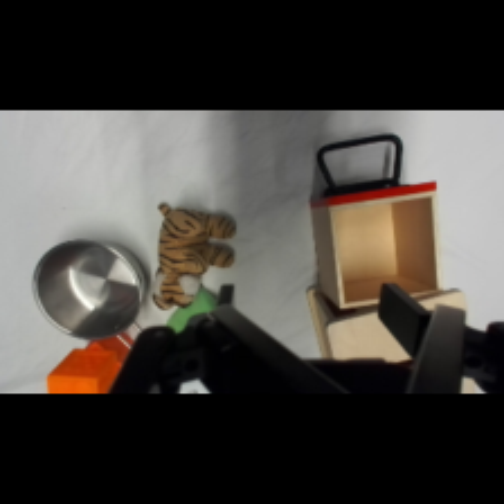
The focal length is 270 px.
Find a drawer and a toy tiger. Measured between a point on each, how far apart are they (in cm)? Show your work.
Drawer: pixel (381, 248), depth ≈ 38.2 cm
Toy tiger: pixel (190, 255), depth ≈ 31.9 cm
Difference in the image plane ≈ 25.4 cm
Depth difference = 38.2 - 31.9 = 6.3 cm
Total distance = sqrt(difference in the image plane^2 + depth difference^2) = sqrt(25.4^2 + 6.3^2) = 26.2 cm
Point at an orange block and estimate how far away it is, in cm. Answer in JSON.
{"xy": [95, 367], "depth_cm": 33.1}
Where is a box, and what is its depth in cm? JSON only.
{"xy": [349, 331], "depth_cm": 30.1}
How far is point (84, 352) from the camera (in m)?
0.357
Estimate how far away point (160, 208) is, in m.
0.363
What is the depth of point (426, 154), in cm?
36.6
